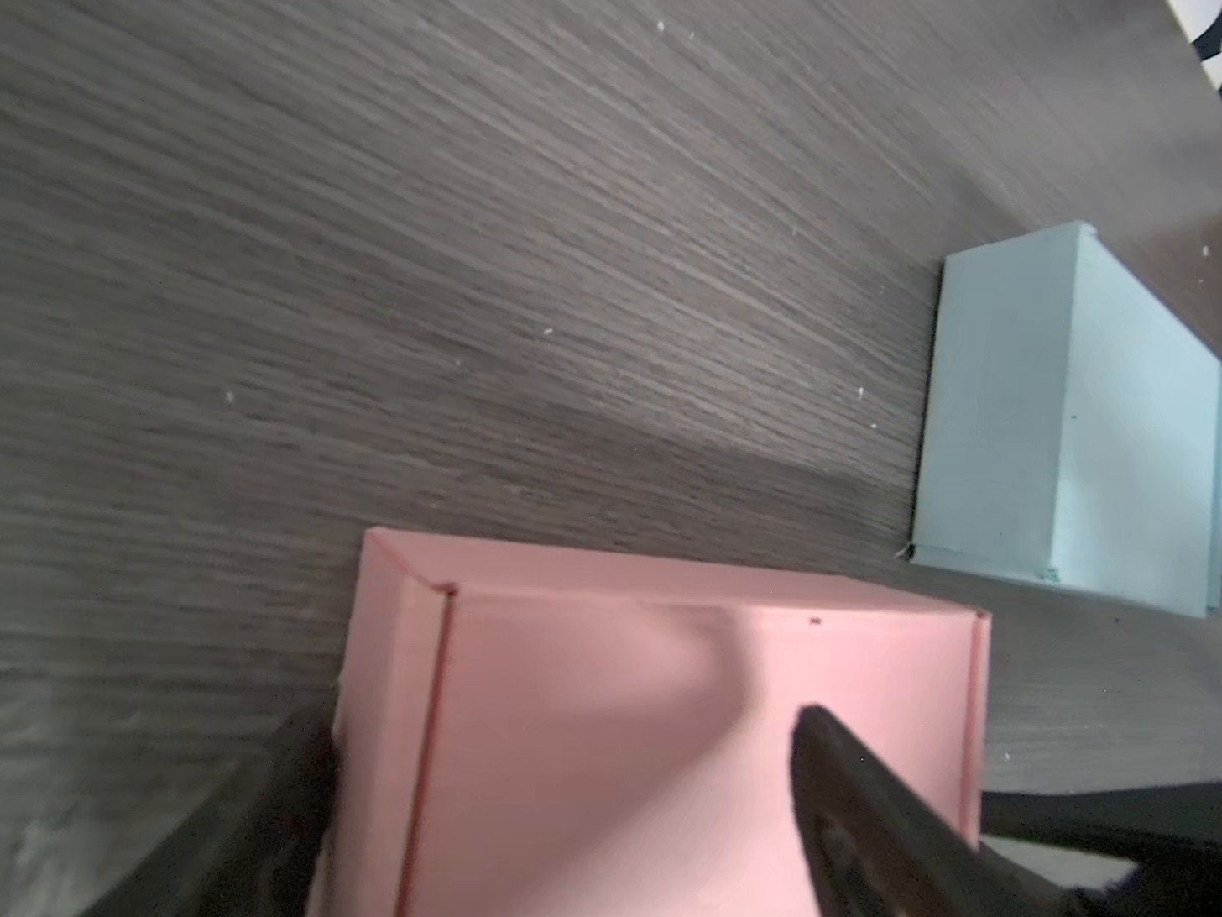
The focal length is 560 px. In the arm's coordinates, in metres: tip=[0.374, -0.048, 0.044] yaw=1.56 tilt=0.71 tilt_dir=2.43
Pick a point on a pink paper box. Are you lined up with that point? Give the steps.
Pink paper box: at (571, 694)
Where the gripper would land if lowered vertically: (551, 747)
Gap right in the image ~ -0.003 m
Gap up in the image ~ 0.013 m
Image right, in the arm's axes = (cos(yaw), sin(yaw)) = (cos(1.56), sin(1.56)) = (0.011, 1.000)
Image up, in the arm's axes = (-sin(yaw), cos(yaw)) = (-1.000, 0.011)
Move = gap right * image right + gap up * image up = -0.003 * (0.011, 1.000) + 0.013 * (-1.000, 0.011) = (-0.013, -0.003) m
New position = tip + move = (0.374, -0.048) + (-0.013, -0.003) = (0.361, -0.051) m
Length of the move = sqrt((-0.013)**2 + (-0.003)**2) = 0.013 m
Lined up (within 0.02 m)? 0.013 < 0.02, so yes
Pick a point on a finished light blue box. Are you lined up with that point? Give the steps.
Finished light blue box: at (1075, 447)
Where the gripper would land if lowered vertically: (551, 747)
Gap right in the image ~ 0.170 m
Gap up in the image ~ 0.047 m
Image right, in the arm's axes = (cos(yaw), sin(yaw)) = (cos(1.56), sin(1.56)) = (0.011, 1.000)
Image up, in the arm's axes = (-sin(yaw), cos(yaw)) = (-1.000, 0.011)
Move = gap right * image right + gap up * image up = 0.170 * (0.011, 1.000) + 0.047 * (-1.000, 0.011) = (-0.045, 0.171) m
New position = tip + move = (0.374, -0.048) + (-0.045, 0.171) = (0.329, 0.123) m
Length of the move = sqrt((-0.045)**2 + 0.171**2) = 0.177 m
Lined up (within 0.02 m)? 0.177 >= 0.02, so no
